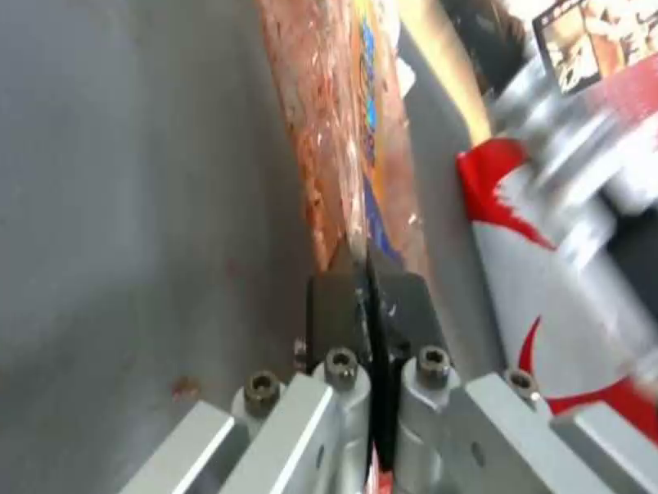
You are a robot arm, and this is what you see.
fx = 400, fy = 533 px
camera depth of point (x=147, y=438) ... 11.0 cm.
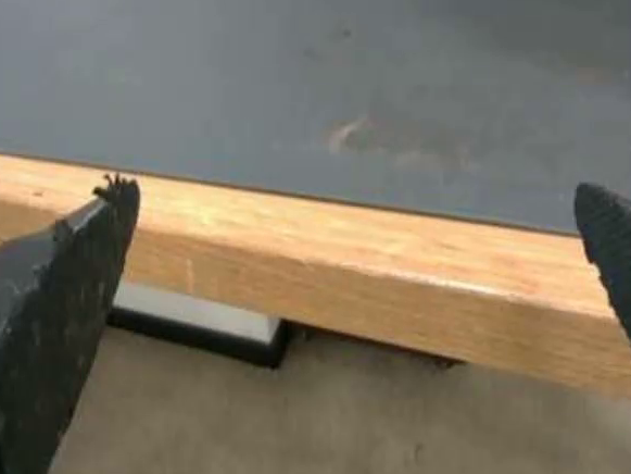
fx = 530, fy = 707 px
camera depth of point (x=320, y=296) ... 19.4 cm.
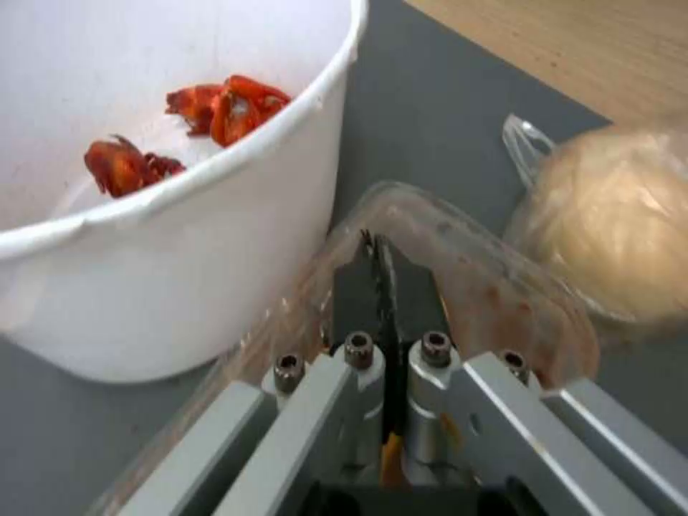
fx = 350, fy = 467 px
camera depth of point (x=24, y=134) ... 21.3 cm.
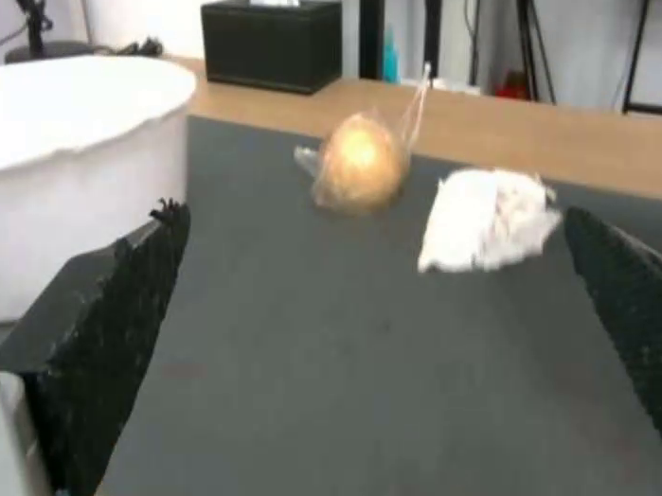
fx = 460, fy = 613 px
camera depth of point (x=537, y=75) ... 263.7 cm.
